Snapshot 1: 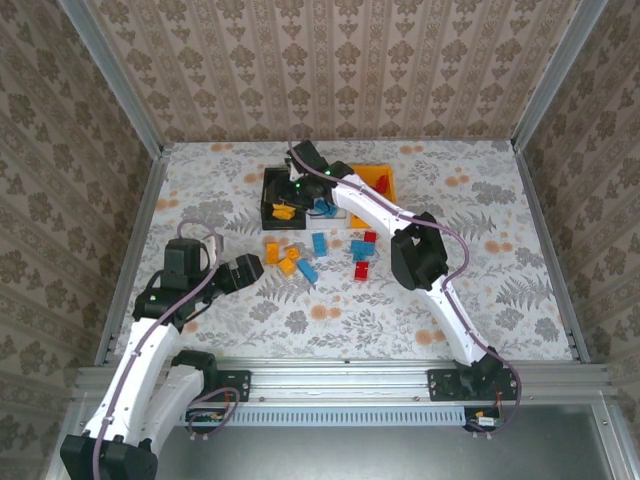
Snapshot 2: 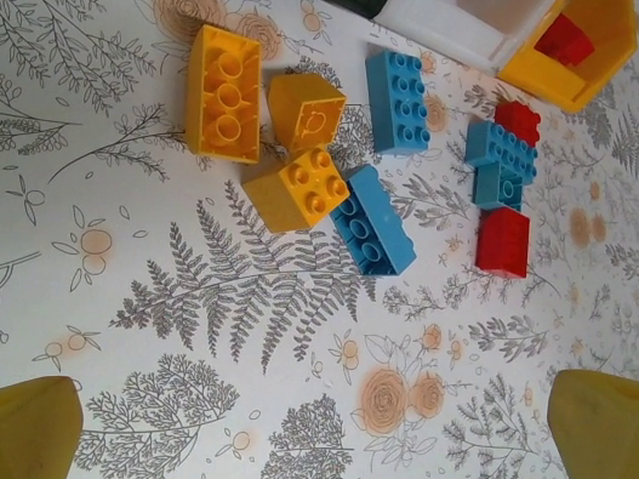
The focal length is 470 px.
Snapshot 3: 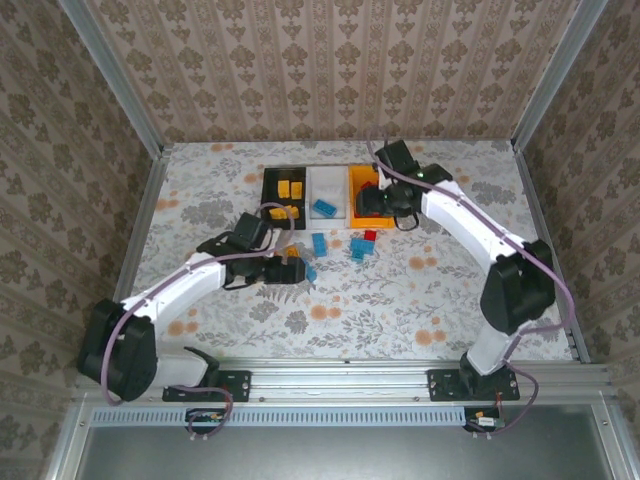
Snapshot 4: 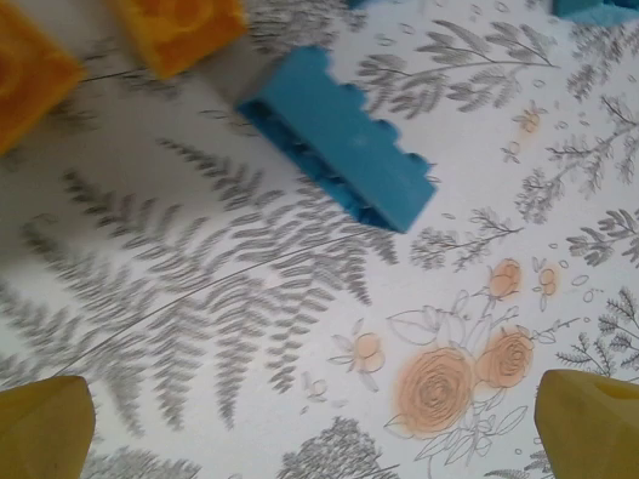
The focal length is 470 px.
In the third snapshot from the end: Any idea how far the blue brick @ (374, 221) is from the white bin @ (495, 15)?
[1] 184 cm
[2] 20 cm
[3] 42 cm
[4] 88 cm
2

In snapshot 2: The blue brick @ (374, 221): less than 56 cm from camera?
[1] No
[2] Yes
2

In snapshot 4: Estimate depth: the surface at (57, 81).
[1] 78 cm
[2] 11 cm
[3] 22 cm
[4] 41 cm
2

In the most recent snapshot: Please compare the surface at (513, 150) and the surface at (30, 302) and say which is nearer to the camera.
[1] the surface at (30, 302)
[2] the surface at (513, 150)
1

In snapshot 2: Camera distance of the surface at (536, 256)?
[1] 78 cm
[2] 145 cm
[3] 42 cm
3

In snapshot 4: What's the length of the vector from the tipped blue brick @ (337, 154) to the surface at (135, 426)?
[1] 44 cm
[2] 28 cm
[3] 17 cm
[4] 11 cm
4

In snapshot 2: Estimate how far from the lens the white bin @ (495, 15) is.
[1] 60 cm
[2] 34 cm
2

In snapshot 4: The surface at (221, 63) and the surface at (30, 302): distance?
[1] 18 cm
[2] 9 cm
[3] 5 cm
2

